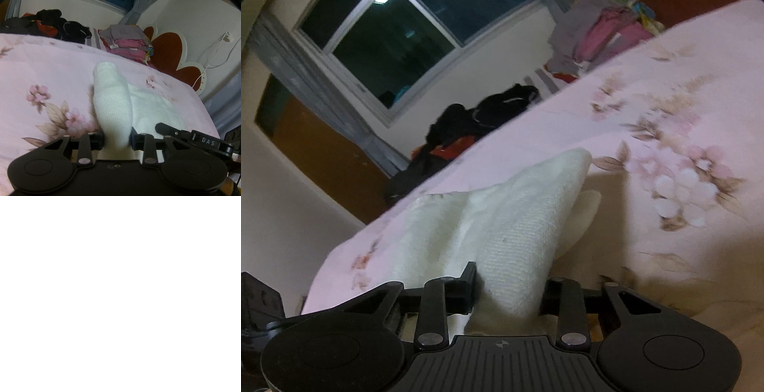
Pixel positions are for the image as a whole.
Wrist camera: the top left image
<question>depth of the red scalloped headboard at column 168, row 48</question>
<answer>120cm.</answer>
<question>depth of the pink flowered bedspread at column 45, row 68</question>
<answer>22cm.</answer>
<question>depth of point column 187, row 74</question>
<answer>99cm.</answer>
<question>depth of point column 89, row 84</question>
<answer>27cm.</answer>
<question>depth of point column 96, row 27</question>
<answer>145cm.</answer>
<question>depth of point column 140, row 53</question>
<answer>122cm.</answer>
